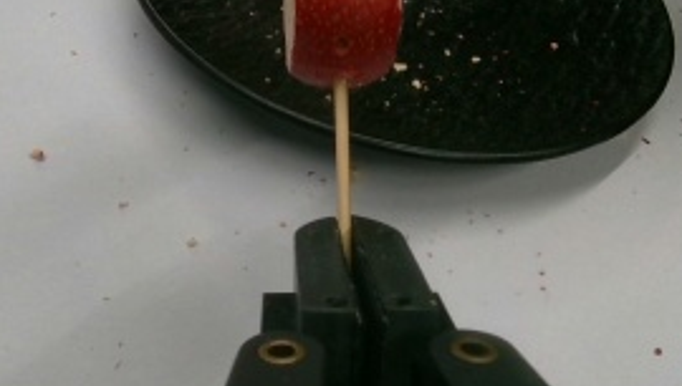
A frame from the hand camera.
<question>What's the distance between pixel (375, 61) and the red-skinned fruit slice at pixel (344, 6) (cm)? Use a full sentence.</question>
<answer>The segment joining pixel (375, 61) and the red-skinned fruit slice at pixel (344, 6) has a length of 1.1 cm.</answer>
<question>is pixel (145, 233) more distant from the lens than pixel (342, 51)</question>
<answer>Yes</answer>
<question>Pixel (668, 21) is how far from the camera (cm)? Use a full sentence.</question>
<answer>The depth of pixel (668, 21) is 22.7 cm.</answer>
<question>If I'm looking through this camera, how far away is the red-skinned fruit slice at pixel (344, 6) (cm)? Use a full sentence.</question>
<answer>The red-skinned fruit slice at pixel (344, 6) has a depth from the camera of 9.3 cm.</answer>
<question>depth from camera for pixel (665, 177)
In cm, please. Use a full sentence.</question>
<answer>The z-distance from the camera to pixel (665, 177) is 20.6 cm.</answer>
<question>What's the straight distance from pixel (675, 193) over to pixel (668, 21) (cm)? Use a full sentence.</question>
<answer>Taking depth into account, pixel (675, 193) and pixel (668, 21) are 7.0 cm apart.</answer>
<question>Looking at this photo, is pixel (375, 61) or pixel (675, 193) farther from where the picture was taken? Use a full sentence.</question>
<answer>Of the pair pixel (375, 61) and pixel (675, 193), the one farther out is pixel (675, 193).</answer>
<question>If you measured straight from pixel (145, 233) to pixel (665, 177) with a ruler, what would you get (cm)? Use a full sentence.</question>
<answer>The distance separating pixel (145, 233) and pixel (665, 177) is roughly 17.9 cm.</answer>
